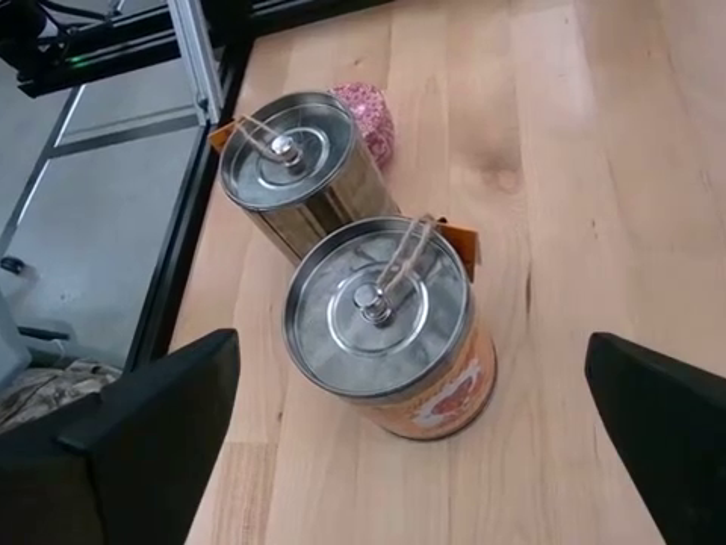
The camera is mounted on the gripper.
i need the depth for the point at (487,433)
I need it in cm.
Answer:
23.6 cm.
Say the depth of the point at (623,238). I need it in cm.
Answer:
25.7 cm.
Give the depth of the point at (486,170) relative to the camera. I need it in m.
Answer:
0.308 m.
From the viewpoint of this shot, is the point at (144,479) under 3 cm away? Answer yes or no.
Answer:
No.
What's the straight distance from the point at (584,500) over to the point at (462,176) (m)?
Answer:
0.193 m.
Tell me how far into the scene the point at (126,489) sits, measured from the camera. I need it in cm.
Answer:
6.8 cm.
